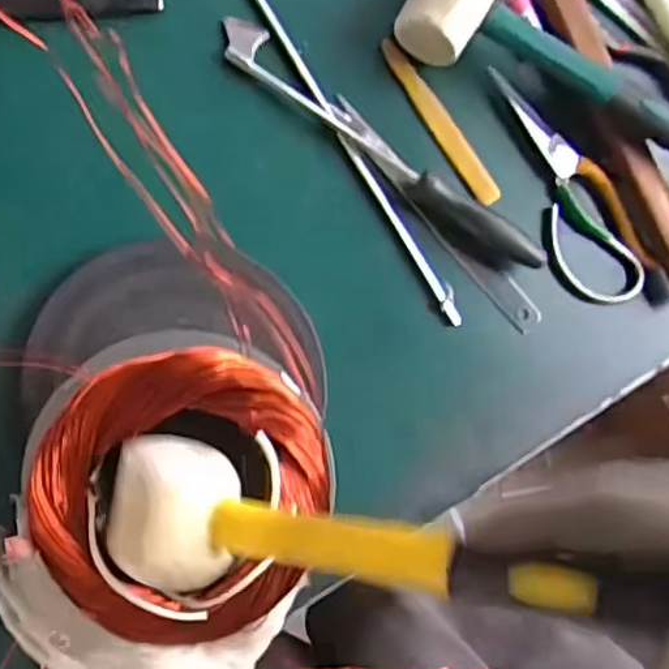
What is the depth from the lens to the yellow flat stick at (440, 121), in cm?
50.5
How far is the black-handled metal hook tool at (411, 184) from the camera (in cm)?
49.1
